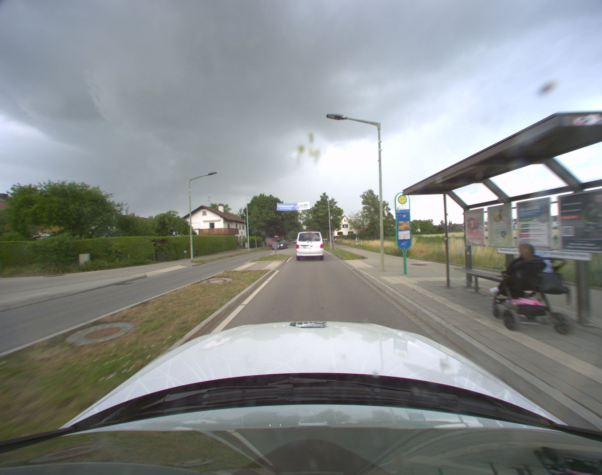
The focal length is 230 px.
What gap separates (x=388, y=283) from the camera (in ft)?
21.4

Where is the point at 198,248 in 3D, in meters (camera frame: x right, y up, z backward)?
(-10.40, -1.22, -22.01)

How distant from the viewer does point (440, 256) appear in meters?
12.7

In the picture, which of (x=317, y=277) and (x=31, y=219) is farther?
(x=31, y=219)

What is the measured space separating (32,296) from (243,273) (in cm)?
644

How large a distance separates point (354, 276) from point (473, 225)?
4272 millimetres

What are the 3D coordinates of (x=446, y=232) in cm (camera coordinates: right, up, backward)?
(368, 10, -589)

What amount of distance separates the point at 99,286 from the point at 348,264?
426 inches

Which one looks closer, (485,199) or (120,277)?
(485,199)

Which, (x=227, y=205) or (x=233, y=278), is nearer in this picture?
(x=233, y=278)

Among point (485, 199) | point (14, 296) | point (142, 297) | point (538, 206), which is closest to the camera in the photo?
point (538, 206)

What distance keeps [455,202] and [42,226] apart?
960 inches

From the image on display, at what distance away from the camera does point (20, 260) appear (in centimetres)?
1448

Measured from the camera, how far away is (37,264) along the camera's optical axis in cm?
1475

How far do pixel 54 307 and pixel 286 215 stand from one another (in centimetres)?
5360

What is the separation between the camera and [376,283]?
7.03m

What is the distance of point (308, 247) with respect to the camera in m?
14.6

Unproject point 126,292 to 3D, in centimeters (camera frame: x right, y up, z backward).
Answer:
(-585, -183, -738)

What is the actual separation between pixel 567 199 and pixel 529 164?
0.78 metres

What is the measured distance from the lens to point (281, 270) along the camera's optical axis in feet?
35.2

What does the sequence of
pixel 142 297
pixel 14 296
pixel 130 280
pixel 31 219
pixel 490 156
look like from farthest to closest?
pixel 31 219 → pixel 130 280 → pixel 14 296 → pixel 142 297 → pixel 490 156

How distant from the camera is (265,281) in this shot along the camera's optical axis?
8051 millimetres

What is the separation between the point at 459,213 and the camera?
596 cm
